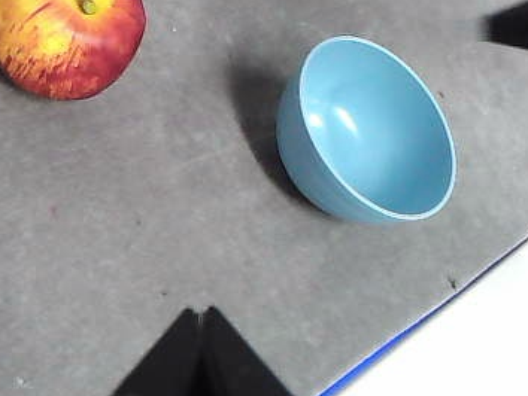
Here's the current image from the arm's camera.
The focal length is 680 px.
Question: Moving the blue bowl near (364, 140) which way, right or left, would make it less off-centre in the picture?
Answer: Left.

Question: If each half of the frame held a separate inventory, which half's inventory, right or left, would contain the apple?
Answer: Left.

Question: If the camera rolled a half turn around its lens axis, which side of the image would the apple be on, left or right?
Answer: Right.

